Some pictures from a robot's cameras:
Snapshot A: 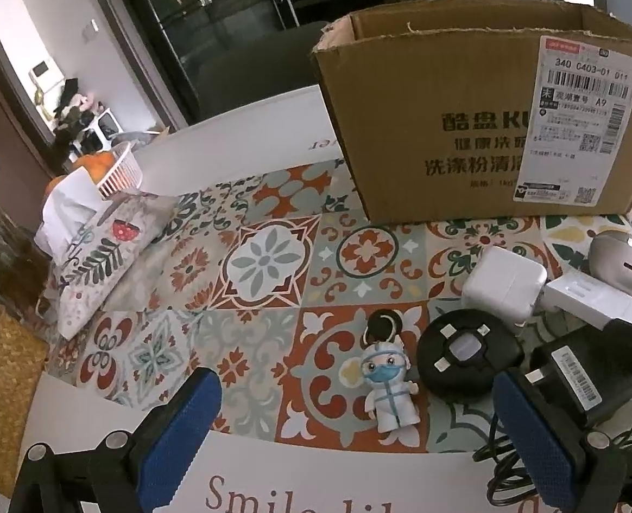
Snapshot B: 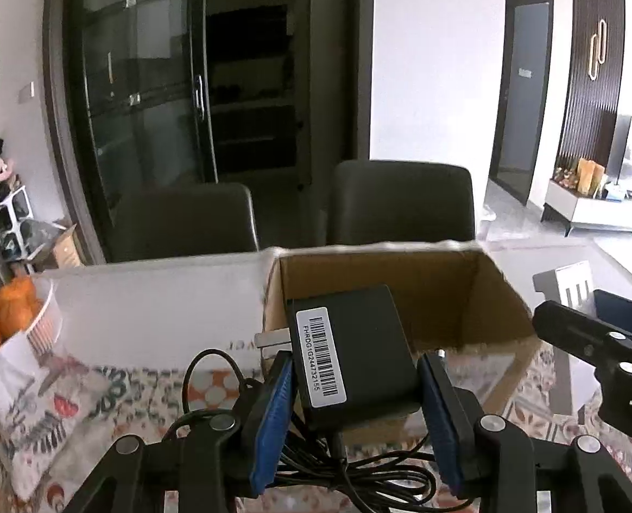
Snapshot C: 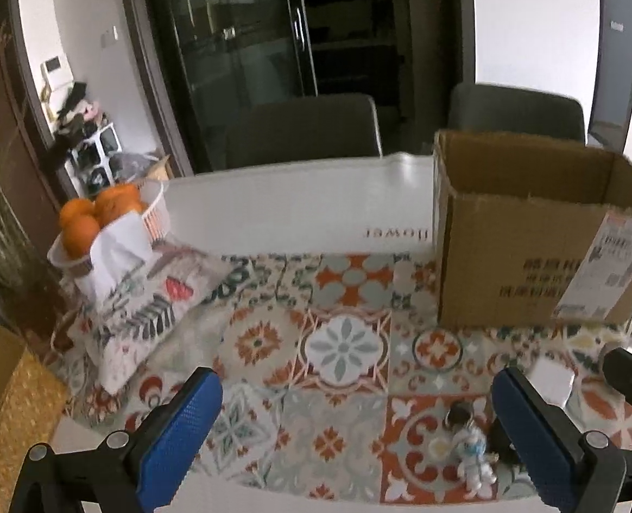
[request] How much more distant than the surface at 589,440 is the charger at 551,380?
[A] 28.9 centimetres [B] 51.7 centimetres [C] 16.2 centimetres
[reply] C
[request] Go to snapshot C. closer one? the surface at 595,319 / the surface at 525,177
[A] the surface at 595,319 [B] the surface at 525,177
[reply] A
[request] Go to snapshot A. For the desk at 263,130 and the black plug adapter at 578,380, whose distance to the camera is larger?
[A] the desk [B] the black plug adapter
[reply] A
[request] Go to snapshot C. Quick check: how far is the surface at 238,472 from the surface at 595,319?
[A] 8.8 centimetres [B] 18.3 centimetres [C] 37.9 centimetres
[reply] C
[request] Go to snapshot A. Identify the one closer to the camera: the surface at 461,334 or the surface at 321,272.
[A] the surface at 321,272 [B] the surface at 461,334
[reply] B
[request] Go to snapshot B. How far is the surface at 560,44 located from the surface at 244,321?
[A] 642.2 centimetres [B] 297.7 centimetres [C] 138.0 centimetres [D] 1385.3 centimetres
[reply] B
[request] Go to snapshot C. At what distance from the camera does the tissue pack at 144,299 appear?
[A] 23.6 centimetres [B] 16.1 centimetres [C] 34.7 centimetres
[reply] C
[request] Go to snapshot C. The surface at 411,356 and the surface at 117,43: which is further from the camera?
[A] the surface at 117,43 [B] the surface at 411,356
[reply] A
